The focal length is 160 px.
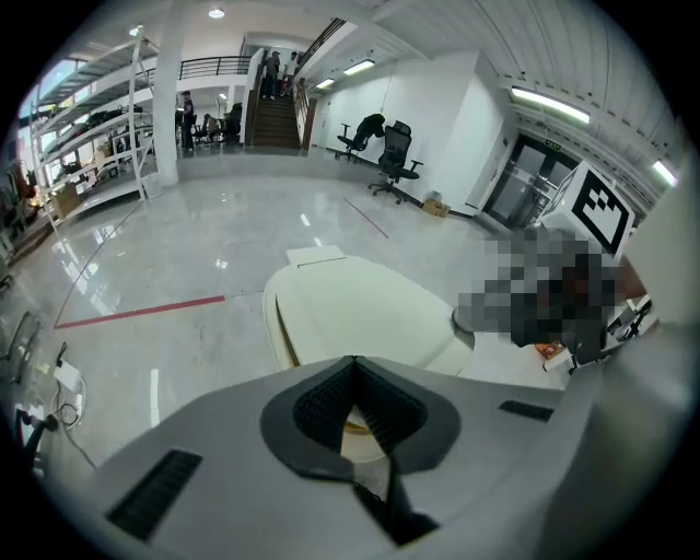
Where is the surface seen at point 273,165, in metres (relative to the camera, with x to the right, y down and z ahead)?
(-1.131, -1.662, 2.001)

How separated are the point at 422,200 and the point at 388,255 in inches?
77.34

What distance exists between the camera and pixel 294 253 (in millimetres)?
280

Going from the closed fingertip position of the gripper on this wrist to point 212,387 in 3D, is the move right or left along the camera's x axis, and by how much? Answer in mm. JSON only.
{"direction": "left", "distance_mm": 428}

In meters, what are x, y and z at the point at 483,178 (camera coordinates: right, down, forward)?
(2.922, -2.220, 2.720)

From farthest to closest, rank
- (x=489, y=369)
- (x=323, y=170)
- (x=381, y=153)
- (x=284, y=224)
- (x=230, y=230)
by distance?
(x=381, y=153), (x=323, y=170), (x=284, y=224), (x=230, y=230), (x=489, y=369)

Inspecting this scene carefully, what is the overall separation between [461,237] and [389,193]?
1461 mm

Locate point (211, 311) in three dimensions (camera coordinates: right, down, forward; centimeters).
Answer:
(-54.9, 12.6, 52.8)

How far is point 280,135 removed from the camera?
3.083m

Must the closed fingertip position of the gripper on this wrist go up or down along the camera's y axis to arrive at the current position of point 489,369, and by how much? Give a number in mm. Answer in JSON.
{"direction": "down", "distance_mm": 407}

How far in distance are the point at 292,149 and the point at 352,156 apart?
138.7 cm

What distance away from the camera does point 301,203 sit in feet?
4.710

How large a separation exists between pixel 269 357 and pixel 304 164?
8.798 ft

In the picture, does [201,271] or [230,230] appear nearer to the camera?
[201,271]

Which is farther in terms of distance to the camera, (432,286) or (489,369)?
(432,286)

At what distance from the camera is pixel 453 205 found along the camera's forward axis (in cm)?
282.9

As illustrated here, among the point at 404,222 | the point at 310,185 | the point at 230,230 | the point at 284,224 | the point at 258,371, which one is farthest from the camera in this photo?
the point at 310,185

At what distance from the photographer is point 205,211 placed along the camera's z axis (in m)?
1.022

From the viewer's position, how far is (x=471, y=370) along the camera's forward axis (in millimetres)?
616

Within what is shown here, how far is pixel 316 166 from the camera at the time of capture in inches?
90.03

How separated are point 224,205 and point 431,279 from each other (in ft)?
5.790

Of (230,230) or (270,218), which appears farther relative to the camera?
(270,218)

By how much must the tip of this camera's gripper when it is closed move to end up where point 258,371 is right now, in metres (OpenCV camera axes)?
(-0.303, 0.240, 0.334)

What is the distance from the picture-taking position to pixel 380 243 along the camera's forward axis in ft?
4.005

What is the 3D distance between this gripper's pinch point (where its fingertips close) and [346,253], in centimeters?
93.1

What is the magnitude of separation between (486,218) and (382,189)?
10.317 ft

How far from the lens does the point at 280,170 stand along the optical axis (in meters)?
2.089
